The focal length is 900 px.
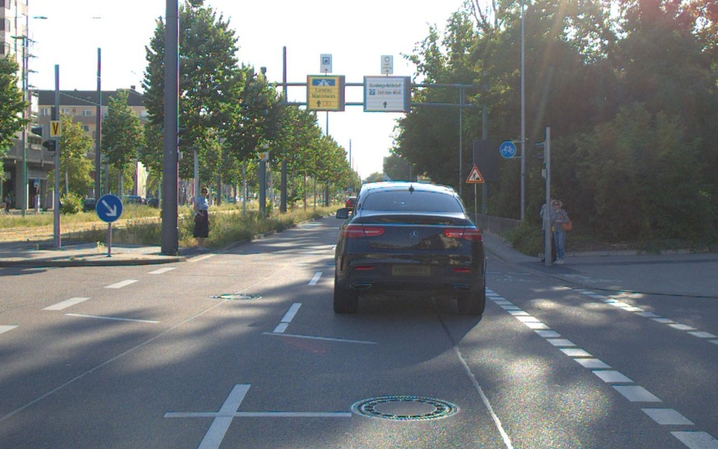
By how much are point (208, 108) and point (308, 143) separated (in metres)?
30.9

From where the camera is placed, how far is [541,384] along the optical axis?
24.3 feet

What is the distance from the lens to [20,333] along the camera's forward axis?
984cm

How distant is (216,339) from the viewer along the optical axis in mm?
9510

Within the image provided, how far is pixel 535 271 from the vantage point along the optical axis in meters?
21.2

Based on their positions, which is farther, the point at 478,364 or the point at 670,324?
the point at 670,324

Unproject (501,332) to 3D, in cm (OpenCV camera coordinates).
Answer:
(166, 119, 1049)

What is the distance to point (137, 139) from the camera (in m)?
60.4

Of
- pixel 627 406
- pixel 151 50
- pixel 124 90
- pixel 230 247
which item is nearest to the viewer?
pixel 627 406

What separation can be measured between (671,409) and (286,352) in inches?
151

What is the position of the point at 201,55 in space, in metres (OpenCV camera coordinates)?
(-4.91, -5.05, 28.32)

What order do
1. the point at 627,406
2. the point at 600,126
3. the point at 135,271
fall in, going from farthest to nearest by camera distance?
1. the point at 600,126
2. the point at 135,271
3. the point at 627,406

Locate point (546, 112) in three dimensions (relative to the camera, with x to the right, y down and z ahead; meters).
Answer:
(7.09, -4.04, 33.85)

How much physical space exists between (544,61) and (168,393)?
30.6 m

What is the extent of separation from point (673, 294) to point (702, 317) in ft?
10.8

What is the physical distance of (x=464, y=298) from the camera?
11450 mm

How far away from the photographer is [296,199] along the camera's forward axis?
5978cm

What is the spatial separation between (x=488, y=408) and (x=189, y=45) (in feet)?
78.0

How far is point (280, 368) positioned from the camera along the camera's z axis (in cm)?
811

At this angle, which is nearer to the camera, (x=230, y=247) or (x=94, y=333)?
(x=94, y=333)

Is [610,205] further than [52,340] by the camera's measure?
Yes

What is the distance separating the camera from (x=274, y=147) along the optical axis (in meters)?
48.9

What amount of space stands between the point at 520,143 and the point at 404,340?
2996 centimetres
